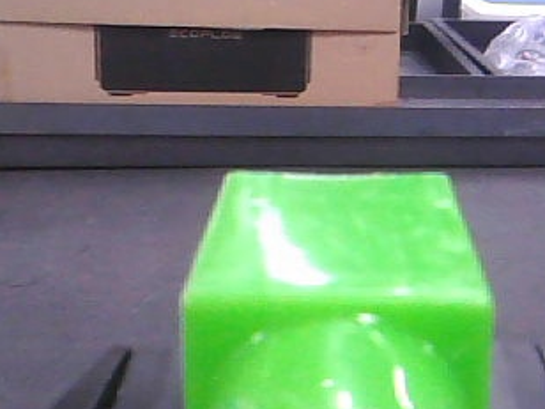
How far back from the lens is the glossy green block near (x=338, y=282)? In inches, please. 4
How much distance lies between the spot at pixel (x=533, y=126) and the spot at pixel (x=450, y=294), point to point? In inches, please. 38
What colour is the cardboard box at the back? Brown, with a black panel
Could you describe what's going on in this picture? A shiny, bright green block sits close to the camera on a dark, flat surface, with dark tips just visible at the lower left and right edges. Behind it, a brown cardboard box with a black printed panel rests on a dark raised ledge. To the right of the box there is a dark tray-like structure and some crinkled, clear plastic.
